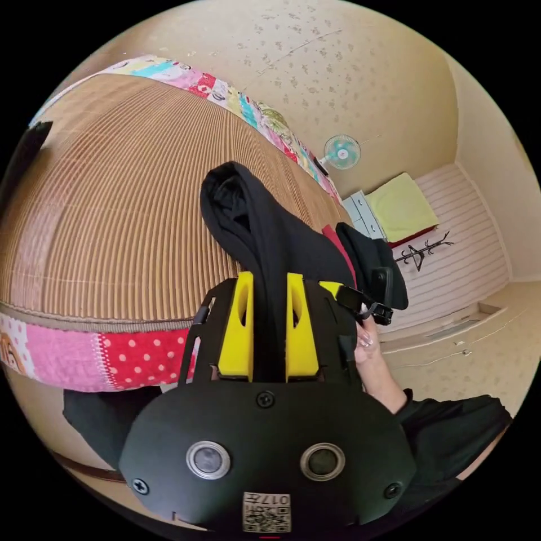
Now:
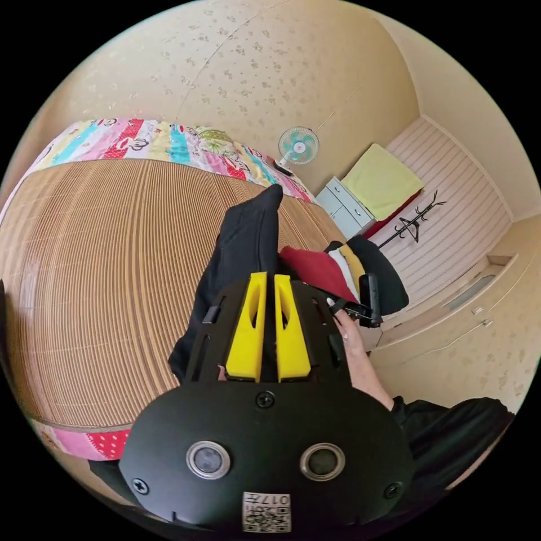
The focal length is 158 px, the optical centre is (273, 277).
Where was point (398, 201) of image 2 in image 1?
[411, 229]
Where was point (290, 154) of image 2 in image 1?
[332, 156]
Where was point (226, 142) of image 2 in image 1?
[284, 126]
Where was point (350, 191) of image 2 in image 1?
[371, 208]
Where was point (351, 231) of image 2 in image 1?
hidden
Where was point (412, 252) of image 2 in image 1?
[412, 279]
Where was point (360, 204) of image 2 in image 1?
[377, 222]
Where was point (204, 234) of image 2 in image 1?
[275, 189]
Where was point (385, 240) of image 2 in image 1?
hidden
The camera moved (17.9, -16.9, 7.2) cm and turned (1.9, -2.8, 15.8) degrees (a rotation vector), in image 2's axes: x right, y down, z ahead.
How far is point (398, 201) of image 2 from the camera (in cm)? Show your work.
Same point in image 1: (411, 229)
Lens distortion: too large to triangulate
Depth by eye ≈ 182.2 cm
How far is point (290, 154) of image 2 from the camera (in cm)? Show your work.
Same point in image 1: (332, 156)
Lens distortion: too large to triangulate
Depth by eye ≈ 140.2 cm
